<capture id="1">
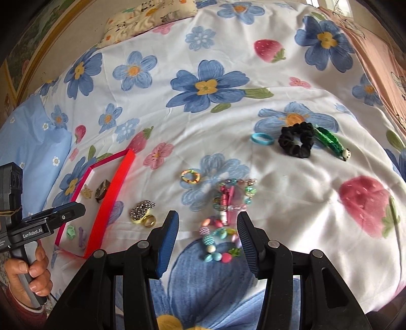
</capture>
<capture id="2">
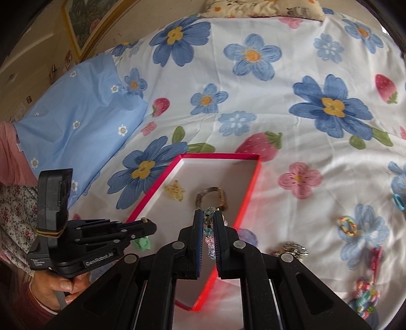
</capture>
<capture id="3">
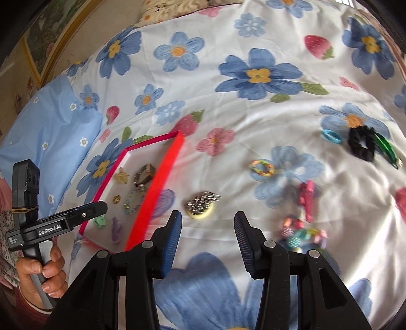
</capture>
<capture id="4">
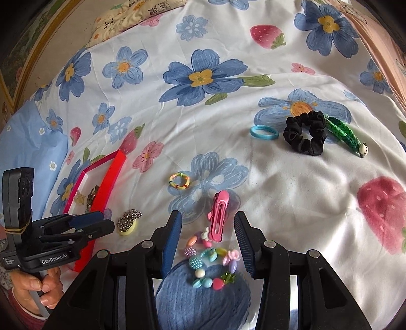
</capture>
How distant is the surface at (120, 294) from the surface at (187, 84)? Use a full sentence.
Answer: The surface at (120, 294) lies at a distance from the surface at (187, 84) of about 0.530 m.
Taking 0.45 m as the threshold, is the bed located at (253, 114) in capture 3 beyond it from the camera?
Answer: No.
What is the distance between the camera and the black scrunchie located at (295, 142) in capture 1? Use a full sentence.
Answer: The distance from the camera to the black scrunchie located at (295, 142) in capture 1 is 0.221 m.
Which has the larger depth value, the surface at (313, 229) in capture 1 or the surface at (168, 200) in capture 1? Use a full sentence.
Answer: In terms of distance to the camera, between the surface at (313, 229) in capture 1 and the surface at (168, 200) in capture 1 the larger belongs to the surface at (168, 200) in capture 1.
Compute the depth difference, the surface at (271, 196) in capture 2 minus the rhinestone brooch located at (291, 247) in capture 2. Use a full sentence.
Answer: Along the optical axis, the surface at (271, 196) in capture 2 is offset behind the rhinestone brooch located at (291, 247) in capture 2 by 0.076 m.
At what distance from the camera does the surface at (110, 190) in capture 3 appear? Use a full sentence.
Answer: From the lens, the surface at (110, 190) in capture 3 is about 0.367 m away.
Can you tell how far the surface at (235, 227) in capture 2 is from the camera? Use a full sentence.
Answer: The distance from the camera to the surface at (235, 227) in capture 2 is 0.204 m.
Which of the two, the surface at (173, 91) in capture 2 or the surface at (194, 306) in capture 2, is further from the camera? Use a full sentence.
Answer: Between the surface at (173, 91) in capture 2 and the surface at (194, 306) in capture 2, the one lying at greater depth is the surface at (173, 91) in capture 2.
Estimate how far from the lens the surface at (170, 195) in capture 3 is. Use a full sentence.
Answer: As far as I can tell, the surface at (170, 195) in capture 3 is 0.260 m from the camera.
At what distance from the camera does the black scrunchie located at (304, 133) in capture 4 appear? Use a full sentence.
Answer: Looking through the camera, the black scrunchie located at (304, 133) in capture 4 is about 0.179 m away.
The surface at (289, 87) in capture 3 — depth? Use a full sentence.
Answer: The estimated depth of the surface at (289, 87) in capture 3 from the camera is 0.336 m.
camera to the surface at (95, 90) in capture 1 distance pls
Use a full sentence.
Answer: The camera sees the surface at (95, 90) in capture 1 at a depth of 0.473 m.
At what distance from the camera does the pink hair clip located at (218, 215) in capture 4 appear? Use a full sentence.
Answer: Along the camera's viewing axis, the pink hair clip located at (218, 215) in capture 4 is 0.161 m out.
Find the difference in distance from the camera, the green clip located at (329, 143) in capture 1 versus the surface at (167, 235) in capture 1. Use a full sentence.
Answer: Seen from the camera, the green clip located at (329, 143) in capture 1 lies further off than the surface at (167, 235) in capture 1 by about 0.110 m.
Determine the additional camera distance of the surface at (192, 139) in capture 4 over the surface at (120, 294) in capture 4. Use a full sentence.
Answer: The surface at (192, 139) in capture 4 sits deeper in the scene than the surface at (120, 294) in capture 4, by 0.144 m.
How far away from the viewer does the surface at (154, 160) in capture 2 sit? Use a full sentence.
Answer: The camera sees the surface at (154, 160) in capture 2 at a depth of 0.458 m.
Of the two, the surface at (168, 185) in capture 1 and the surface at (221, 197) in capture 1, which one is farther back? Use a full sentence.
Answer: Between the surface at (168, 185) in capture 1 and the surface at (221, 197) in capture 1, the one lying at greater depth is the surface at (168, 185) in capture 1.
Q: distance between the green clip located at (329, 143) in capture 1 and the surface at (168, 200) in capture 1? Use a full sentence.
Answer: The vector from the green clip located at (329, 143) in capture 1 to the surface at (168, 200) in capture 1 has a length of 0.286 m.
